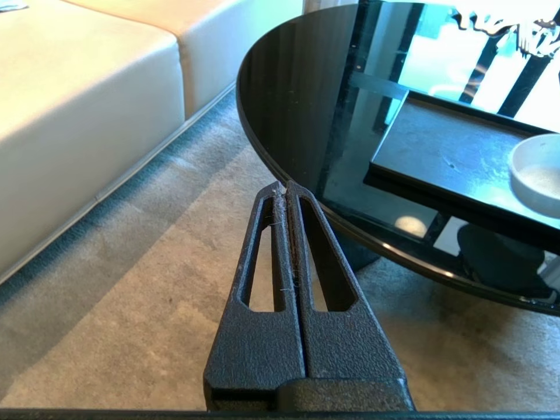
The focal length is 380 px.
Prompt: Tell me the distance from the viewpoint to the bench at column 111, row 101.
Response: 81.9 centimeters

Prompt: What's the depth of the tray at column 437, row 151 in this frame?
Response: 61.7 centimeters

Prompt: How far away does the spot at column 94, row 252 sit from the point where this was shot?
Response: 96.5 centimeters

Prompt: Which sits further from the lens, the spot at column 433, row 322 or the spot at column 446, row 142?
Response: the spot at column 433, row 322

